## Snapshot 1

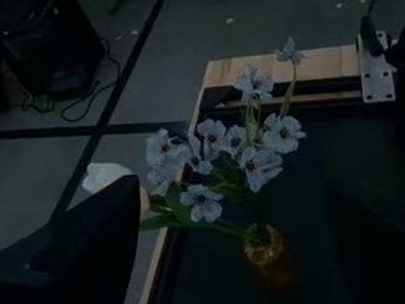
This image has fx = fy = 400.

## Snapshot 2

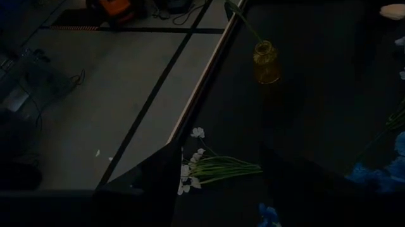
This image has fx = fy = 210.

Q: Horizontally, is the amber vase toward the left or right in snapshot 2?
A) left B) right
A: B) right
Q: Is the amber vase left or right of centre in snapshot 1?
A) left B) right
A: B) right
